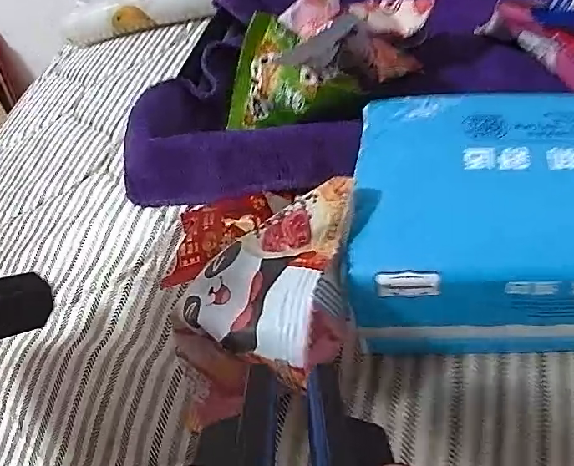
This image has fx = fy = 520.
For point <120, 17> and point <82, 136>, how much farther from the camera is the first?
[a] 119 mm
[b] 64 mm
-> b
Report the point-to-point distance between point <299, 329> and point <225, 268>.
[a] 21 mm
[b] 38 mm
-> b
Camera distance of point <507, 187>?
[a] 150 mm
[b] 28 mm
[c] 49 mm
[d] 85 mm
-> a
i need the depth for point <299, 329>
[a] 139 mm
[b] 87 mm
-> a
As seen in the photo, which lies farther from the camera: point <515, 195> or point <170, 433>?
[a] point <515, 195>
[b] point <170, 433>
-> b
Estimate how far from the lens point <225, 268> is.
[a] 165 mm
[b] 98 mm
-> a
